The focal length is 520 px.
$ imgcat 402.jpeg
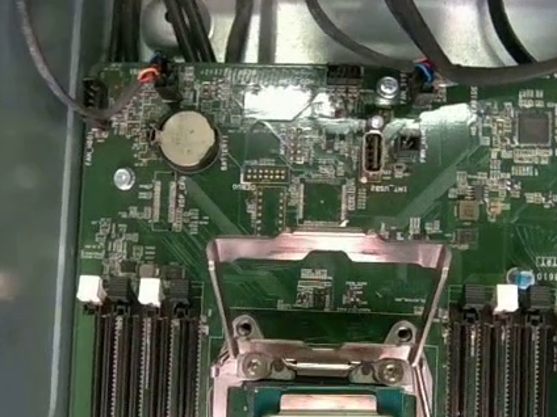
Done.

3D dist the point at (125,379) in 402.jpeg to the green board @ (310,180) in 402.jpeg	96mm
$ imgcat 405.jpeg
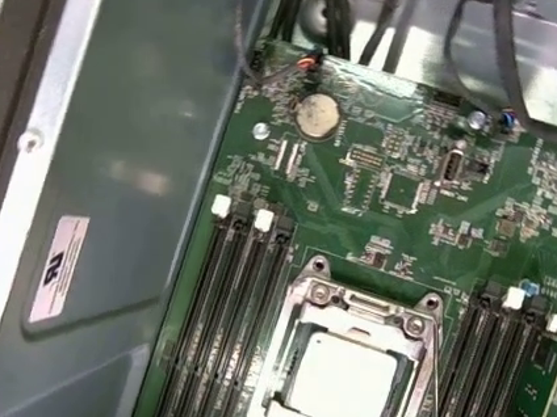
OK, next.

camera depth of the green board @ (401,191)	244mm
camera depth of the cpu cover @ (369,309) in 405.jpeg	235mm
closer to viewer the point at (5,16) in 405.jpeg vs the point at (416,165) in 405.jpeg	the point at (5,16) in 405.jpeg
